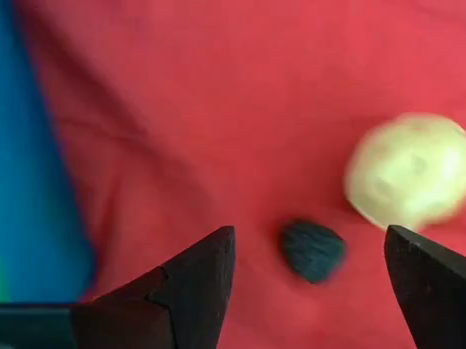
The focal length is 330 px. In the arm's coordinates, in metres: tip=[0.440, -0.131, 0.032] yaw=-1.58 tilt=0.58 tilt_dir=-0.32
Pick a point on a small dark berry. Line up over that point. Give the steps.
Small dark berry: pixel (311, 249)
Where the gripper would land: (280, 242)
Offset right in the image ≈ 0.013 m
Offset up in the image ≈ -0.003 m
Image right, in the arm's axes = (cos(yaw), sin(yaw)) = (cos(-1.58), sin(-1.58)) = (-0.009, -1.000)
Image up, in the arm's axes = (-sin(yaw), cos(yaw)) = (1.000, -0.009)
Move = offset right * image right + offset up * image up = 0.013 * (-0.009, -1.000) + (-0.003) * (1.000, -0.009) = (-0.003, -0.013) m
Goal = tip + move = (0.440, -0.131) + (-0.003, -0.013) = (0.437, -0.144) m
Distance to move = sqrt((-0.003)^2 + (-0.013)^2) = 0.013 m
Lined up already (within 0.02 m)? 0.013 < 0.02, so yes
